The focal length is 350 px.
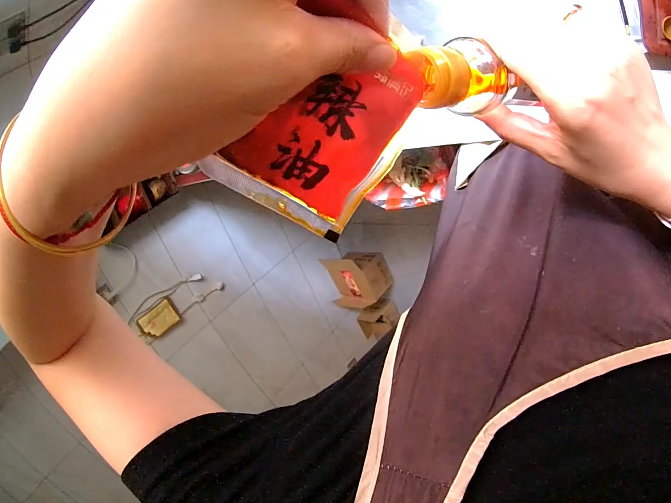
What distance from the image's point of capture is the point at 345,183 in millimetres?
145

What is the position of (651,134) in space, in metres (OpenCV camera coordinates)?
(0.151, -0.054, 0.111)

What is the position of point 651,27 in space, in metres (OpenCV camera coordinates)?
(0.329, -0.236, 0.200)

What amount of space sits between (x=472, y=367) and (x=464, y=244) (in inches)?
4.56

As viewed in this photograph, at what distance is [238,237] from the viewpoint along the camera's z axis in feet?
5.25

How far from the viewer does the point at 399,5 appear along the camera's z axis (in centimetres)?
57.6

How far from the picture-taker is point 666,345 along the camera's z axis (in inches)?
4.58

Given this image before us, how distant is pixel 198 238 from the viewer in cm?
142.7

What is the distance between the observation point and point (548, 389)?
14.7 cm

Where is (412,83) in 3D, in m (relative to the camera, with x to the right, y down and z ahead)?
(0.031, -0.071, 0.135)

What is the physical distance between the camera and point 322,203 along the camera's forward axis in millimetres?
144

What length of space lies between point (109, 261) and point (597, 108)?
1376 mm

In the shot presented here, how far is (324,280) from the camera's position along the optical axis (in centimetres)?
196.1

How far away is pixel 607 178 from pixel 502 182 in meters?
0.16

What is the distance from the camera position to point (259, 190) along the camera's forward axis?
0.419 ft

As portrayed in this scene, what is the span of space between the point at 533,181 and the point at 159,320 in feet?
4.51
